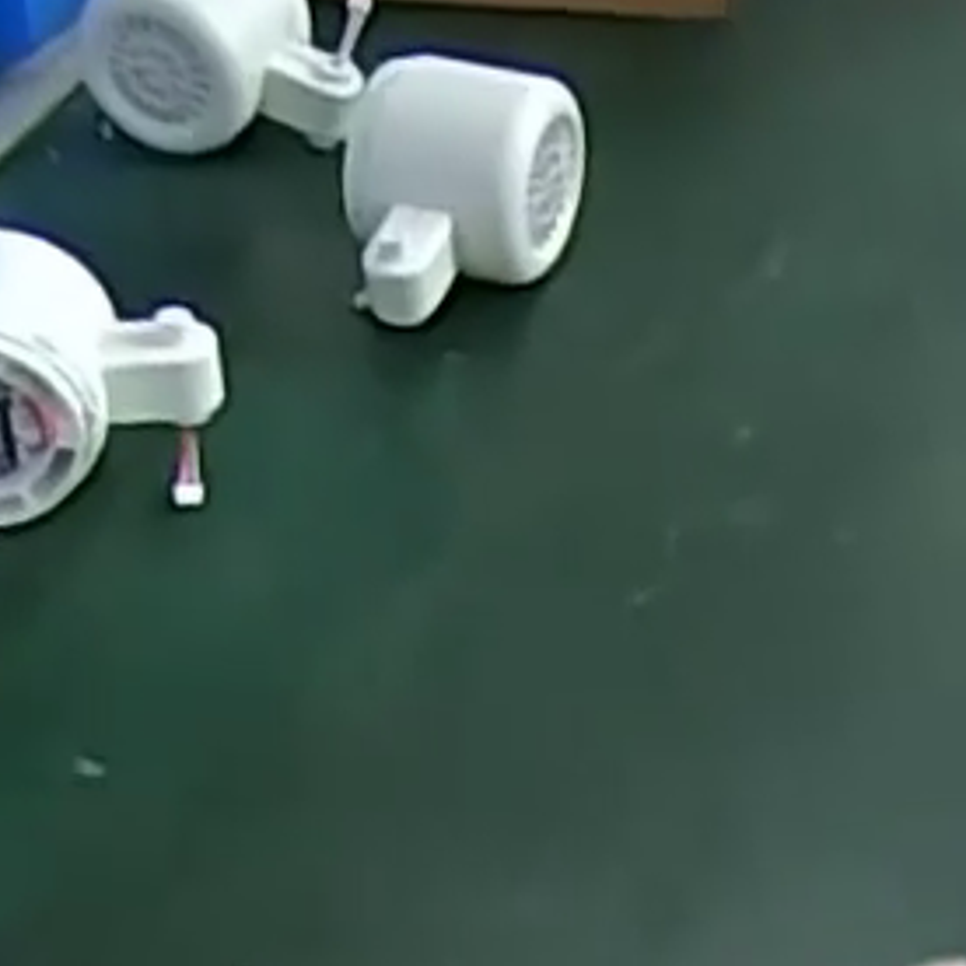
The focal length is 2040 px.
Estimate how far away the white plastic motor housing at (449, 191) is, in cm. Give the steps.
Edges: (419, 53), (419, 326)
Physical size ≈ 7.6 cm
Apparent size = 326 − 53 = 273 px
Depth = focal length × physical size ÷ apparent size = 2040 × 7.6 ÷ 273 = 56.8 cm
